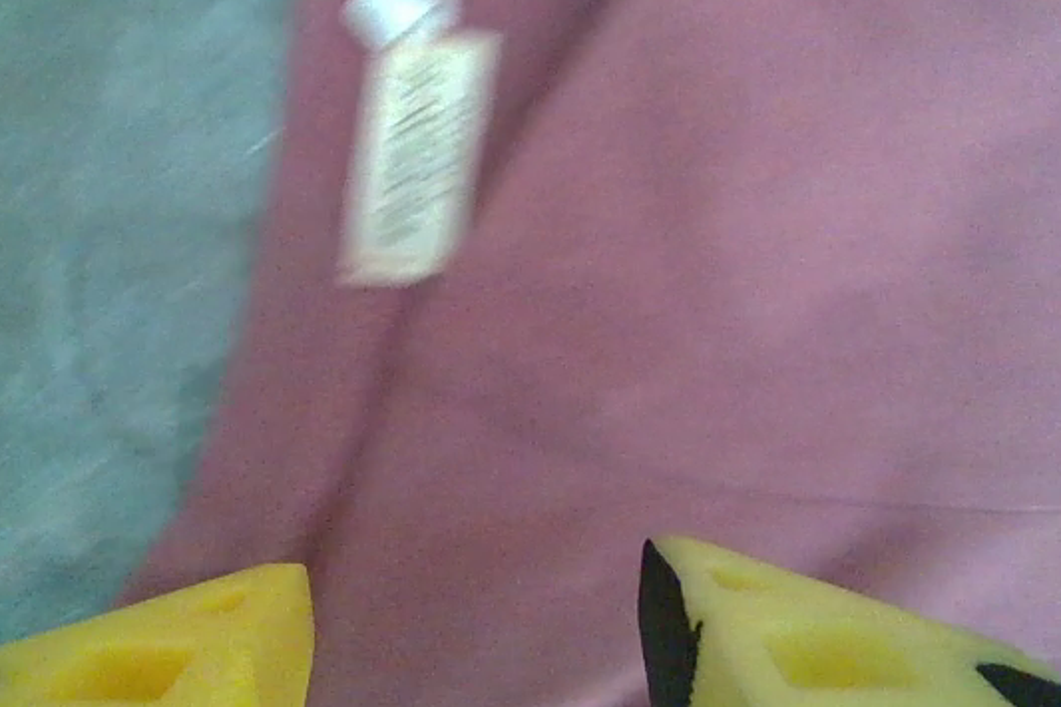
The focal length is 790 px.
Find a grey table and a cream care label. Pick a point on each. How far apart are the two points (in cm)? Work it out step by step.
Grey table: pixel (18, 210), depth ≈ 12.1 cm
Cream care label: pixel (419, 156), depth ≈ 13.0 cm
Gap in the image plane ≈ 6.3 cm
Depth gap = 13.0 - 12.1 = 0.9 cm
Straight-line distance = √(gap in the image plane² + depth gap²) = √(6.3² + 0.9²) = 6.4 cm
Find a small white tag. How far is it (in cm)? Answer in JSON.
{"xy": [399, 4], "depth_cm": 12.8}
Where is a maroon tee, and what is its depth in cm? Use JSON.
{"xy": [793, 210], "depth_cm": 14.2}
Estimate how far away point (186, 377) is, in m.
0.13
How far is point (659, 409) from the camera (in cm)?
14.0
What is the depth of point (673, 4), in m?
0.14
